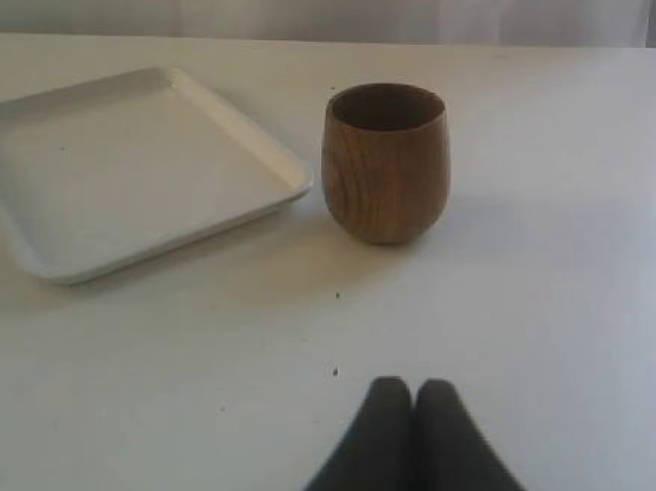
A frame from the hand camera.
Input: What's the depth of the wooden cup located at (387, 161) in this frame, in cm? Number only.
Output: 42.0
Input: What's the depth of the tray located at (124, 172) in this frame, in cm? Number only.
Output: 52.4
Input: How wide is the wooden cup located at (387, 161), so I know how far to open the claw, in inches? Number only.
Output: 3.0
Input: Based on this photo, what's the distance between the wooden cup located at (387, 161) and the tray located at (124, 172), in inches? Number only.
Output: 8.5
